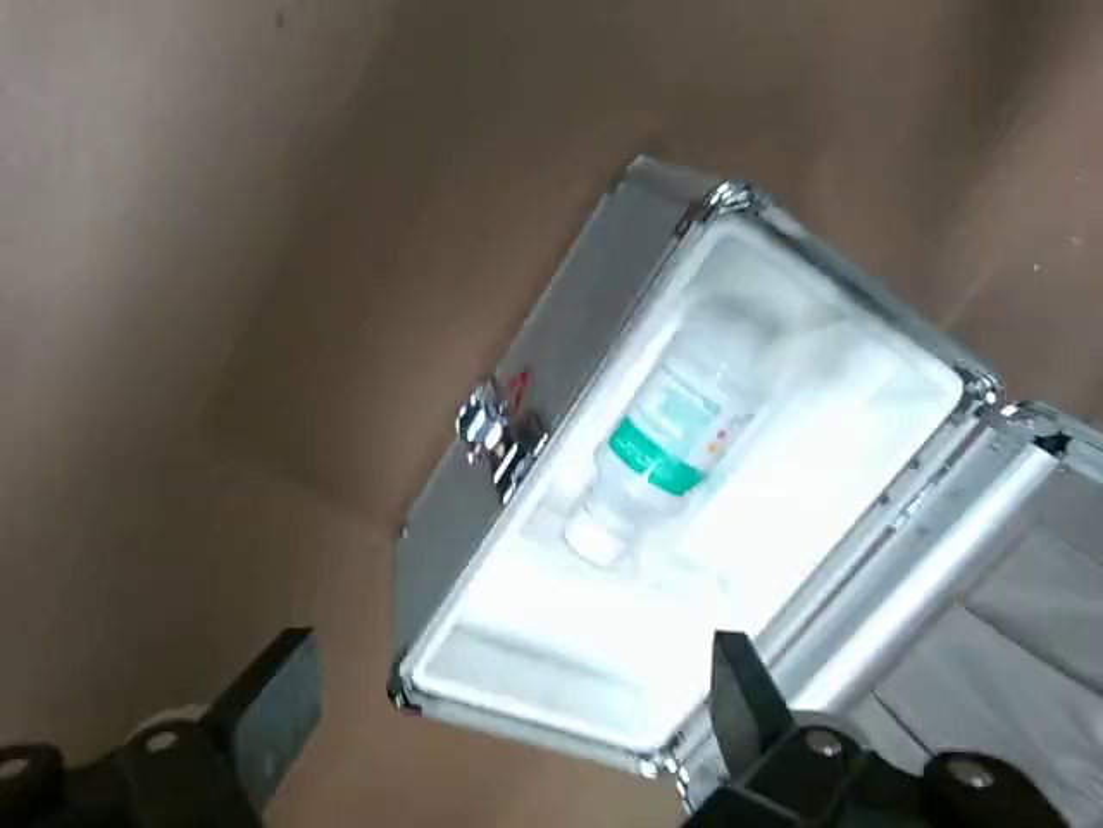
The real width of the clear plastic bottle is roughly 3.9 centimeters.
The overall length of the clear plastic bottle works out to 11.4 centimeters.
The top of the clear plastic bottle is 12.4 centimeters above the table.
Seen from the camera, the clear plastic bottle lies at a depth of 24.3 centimeters.
